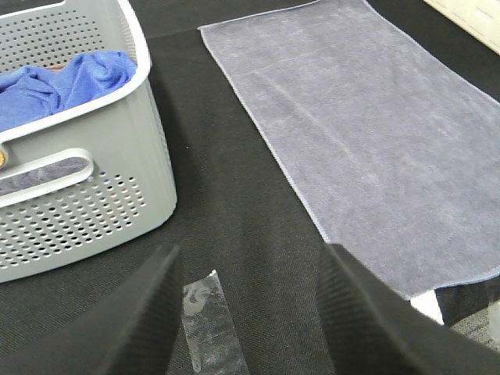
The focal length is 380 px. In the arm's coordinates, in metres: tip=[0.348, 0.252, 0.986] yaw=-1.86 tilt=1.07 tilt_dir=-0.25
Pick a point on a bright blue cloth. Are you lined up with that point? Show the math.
Bright blue cloth: at (63, 82)
Spot straight below the gripper: below the picture
Offset right in the picture ~ -0.233 m
Offset up in the picture ~ 0.337 m
Picture right, in the arm's axes = (cos(yaw), sin(yaw)) = (cos(-1.86), sin(-1.86)) = (-0.285, -0.958)
Picture up, in the arm's axes = (-sin(yaw), cos(yaw)) = (0.958, -0.285)
Move = offset right * picture right + offset up * picture up = -0.233 * (-0.285, -0.958) + 0.337 * (0.958, -0.285) = (0.389, 0.127) m
Target = tip + move = (0.348, 0.252) + (0.389, 0.127) = (0.737, 0.379) m
Distance to move = sqrt(0.389**2 + 0.127**2) = 0.409 m
Lined up (within 0.02 m)? 0.409 >= 0.02, so no
